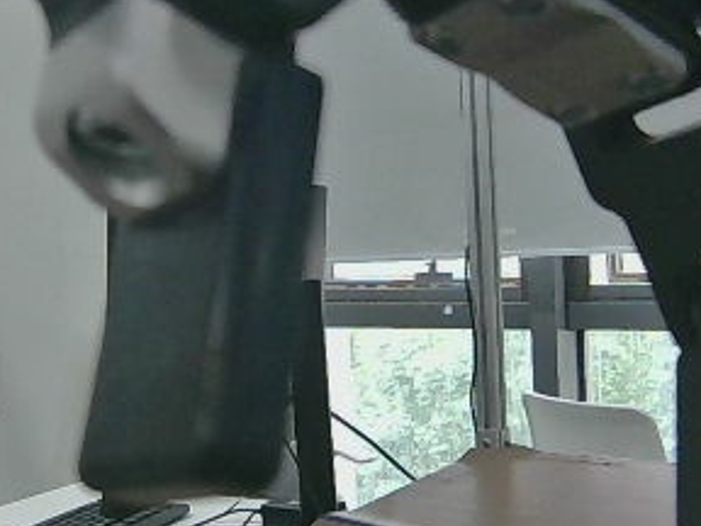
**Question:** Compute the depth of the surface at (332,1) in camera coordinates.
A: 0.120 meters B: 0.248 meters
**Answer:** A

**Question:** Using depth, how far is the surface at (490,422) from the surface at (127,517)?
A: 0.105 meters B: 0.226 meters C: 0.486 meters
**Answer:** C

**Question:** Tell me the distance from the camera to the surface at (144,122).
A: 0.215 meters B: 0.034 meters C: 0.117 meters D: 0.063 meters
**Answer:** C

